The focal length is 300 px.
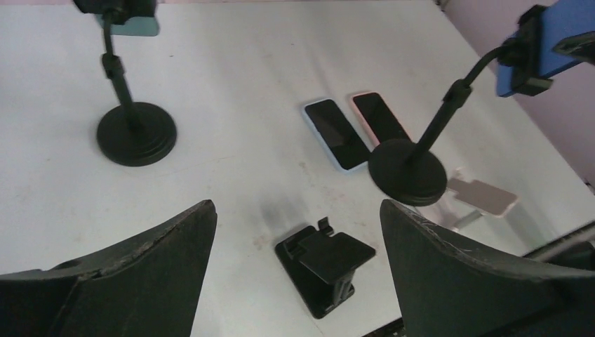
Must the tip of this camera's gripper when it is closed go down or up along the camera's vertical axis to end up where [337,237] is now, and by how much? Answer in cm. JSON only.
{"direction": "down", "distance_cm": 6.8}

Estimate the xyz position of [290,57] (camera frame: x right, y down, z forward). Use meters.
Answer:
(-0.020, -0.233, 0.630)

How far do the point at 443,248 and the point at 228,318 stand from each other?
0.360 meters

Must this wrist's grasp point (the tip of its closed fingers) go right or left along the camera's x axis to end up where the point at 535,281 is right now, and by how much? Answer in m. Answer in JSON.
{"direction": "right", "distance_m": 0.042}

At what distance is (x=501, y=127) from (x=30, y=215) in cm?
86.9

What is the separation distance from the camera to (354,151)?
21.07 inches

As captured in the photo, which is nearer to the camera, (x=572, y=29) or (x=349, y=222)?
(x=572, y=29)

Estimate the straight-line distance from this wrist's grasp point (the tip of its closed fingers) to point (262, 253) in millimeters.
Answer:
297

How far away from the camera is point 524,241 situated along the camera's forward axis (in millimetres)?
539

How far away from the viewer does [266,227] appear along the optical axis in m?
0.445

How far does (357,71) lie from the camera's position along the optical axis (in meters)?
0.659

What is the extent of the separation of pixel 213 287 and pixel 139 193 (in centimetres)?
16.9

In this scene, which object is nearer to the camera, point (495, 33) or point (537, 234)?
point (537, 234)

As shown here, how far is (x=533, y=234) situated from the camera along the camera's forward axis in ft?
1.813

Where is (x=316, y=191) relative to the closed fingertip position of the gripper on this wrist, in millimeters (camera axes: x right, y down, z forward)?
(29, 18, 342)

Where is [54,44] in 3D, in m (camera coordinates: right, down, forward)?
(-0.421, -0.214, 0.512)

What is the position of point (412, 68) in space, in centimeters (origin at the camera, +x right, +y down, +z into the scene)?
(26.7, -23.8, 70.8)

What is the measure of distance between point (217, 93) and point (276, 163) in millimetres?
173

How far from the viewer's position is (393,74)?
0.682 m

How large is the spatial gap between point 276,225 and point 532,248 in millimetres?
467

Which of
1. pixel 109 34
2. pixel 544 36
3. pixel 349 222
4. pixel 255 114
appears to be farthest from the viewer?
pixel 255 114

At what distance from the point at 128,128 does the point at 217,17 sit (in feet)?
1.099

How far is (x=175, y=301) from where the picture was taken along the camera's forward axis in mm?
100

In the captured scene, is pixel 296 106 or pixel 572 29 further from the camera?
pixel 296 106

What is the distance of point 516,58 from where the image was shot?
0.292 meters

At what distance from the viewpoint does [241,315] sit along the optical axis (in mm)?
381

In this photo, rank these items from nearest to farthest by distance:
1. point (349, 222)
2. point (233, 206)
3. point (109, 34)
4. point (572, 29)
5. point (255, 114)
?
point (572, 29) < point (109, 34) < point (233, 206) < point (349, 222) < point (255, 114)
